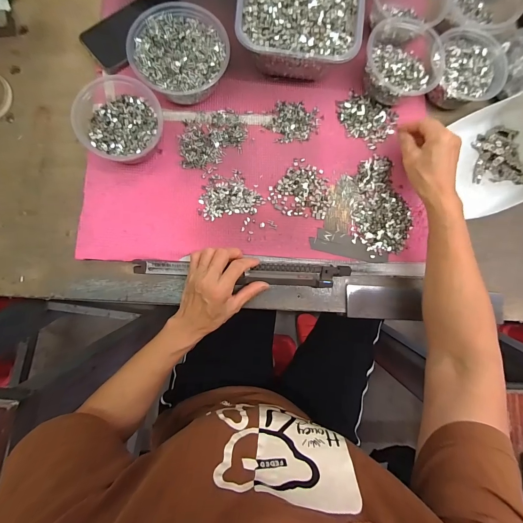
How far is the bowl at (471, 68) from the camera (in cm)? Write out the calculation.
Endpoints: (456, 27), (456, 109)
Real size ≈ 12.8 cm
Apparent size = 109 - 27 = 82 px
Focal length ≈ 290 px
Depth = focal length · real size / apparent size = 290 · 12.8 / 82 = 45.3 cm
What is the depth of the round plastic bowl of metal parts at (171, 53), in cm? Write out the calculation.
Endpoints: (126, 53), (230, 53)
Real size ≈ 15.1 cm
Apparent size = 230 - 126 = 104 px
Depth = focal length · real size / apparent size = 290 · 15.1 / 104 = 42.1 cm
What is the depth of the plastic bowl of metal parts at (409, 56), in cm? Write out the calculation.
Endpoints: (391, 17), (391, 105)
Real size ≈ 13.5 cm
Apparent size = 105 - 17 = 88 px
Depth = focal length · real size / apparent size = 290 · 13.5 / 88 = 44.5 cm
